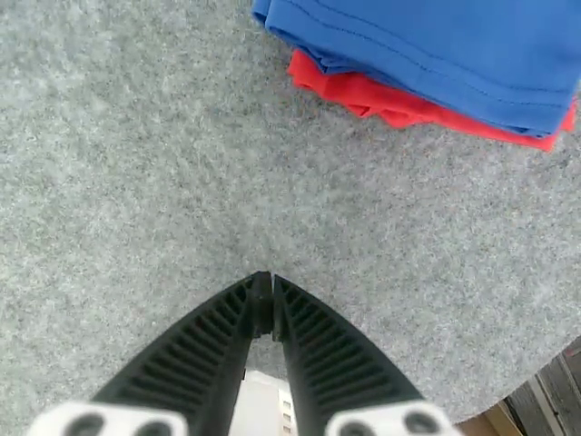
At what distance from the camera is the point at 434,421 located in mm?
73

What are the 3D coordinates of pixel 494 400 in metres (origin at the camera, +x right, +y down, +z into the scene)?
(0.113, 0.105, 0.237)

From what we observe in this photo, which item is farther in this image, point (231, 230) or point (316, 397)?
point (231, 230)

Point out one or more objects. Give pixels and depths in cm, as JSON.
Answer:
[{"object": "red shirt", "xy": [362, 95], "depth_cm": 20.5}, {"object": "folded blue shirt", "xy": [436, 46], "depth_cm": 18.5}]

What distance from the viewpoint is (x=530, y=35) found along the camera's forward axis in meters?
0.184

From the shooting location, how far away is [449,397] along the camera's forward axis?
9.28 inches

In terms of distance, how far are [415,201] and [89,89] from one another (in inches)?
7.41

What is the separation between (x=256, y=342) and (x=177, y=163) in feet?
0.387

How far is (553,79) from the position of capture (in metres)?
0.182

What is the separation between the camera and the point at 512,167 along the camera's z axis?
23.4 centimetres

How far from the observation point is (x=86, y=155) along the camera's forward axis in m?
0.228

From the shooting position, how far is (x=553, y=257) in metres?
0.244

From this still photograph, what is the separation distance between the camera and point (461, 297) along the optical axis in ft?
0.777

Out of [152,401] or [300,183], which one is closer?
[152,401]

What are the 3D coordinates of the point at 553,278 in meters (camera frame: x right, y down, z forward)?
(0.151, 0.036, 0.245)

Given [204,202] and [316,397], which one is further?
[204,202]

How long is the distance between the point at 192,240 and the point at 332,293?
0.286ft

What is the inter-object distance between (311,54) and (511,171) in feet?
0.434
